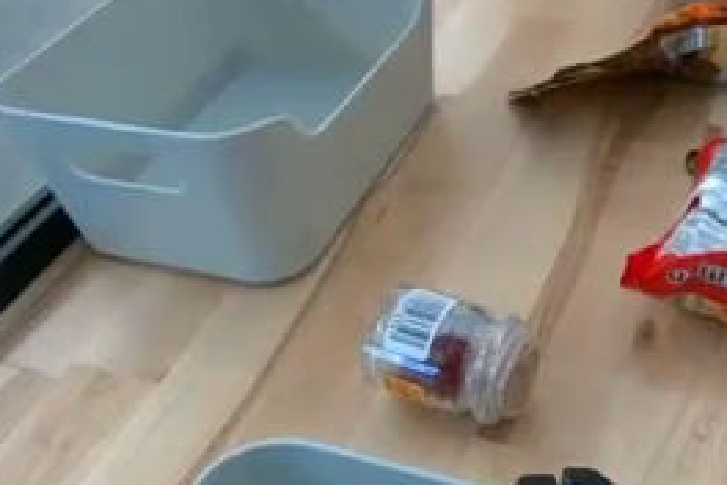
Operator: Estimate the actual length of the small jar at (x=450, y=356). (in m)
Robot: 0.06
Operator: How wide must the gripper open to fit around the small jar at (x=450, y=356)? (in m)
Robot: 0.04
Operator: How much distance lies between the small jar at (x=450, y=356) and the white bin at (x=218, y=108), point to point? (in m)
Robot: 0.26
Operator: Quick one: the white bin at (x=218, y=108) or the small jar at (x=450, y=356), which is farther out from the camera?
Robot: white bin
